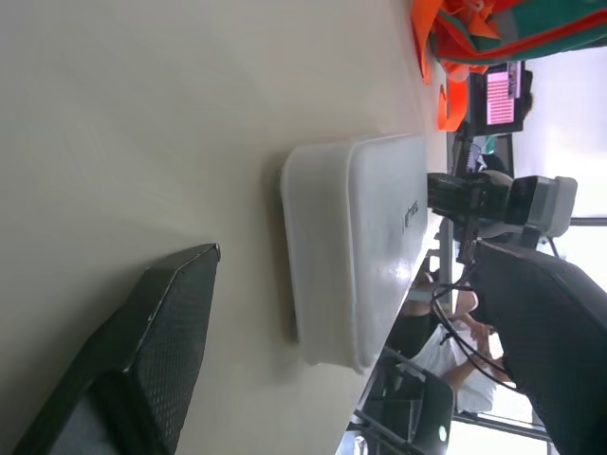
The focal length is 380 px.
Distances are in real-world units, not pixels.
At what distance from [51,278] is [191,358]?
1.20 inches

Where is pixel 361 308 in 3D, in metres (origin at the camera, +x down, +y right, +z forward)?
(0.025, 0.019, 0.119)

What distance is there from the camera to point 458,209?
0.330 meters

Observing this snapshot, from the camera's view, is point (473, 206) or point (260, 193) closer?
point (260, 193)

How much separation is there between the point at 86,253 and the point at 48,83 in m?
0.032

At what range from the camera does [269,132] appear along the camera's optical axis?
0.122 m

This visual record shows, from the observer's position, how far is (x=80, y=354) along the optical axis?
0.191 ft

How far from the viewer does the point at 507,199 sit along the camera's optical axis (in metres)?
0.308

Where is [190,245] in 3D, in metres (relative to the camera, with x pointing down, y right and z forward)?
(0.004, -0.029, 0.096)

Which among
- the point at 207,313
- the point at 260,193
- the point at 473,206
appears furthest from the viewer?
the point at 473,206

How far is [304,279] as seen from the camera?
4.78 inches

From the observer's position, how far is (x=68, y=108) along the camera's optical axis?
2.75 inches

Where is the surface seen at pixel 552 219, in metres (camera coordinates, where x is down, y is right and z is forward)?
(-0.007, 0.186, 0.276)

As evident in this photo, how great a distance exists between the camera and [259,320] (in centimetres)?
12.4

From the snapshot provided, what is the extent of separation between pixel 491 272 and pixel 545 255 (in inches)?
0.50

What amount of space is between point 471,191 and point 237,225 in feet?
0.885

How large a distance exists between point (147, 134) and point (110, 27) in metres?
0.022

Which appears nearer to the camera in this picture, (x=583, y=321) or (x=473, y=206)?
(x=583, y=321)

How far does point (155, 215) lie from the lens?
87mm

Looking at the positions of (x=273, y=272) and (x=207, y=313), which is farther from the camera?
(x=273, y=272)

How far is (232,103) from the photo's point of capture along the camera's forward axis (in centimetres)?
10.7

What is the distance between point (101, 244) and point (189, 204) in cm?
2.5

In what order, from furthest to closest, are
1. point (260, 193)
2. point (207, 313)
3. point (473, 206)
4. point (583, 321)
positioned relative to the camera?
1. point (473, 206)
2. point (260, 193)
3. point (207, 313)
4. point (583, 321)
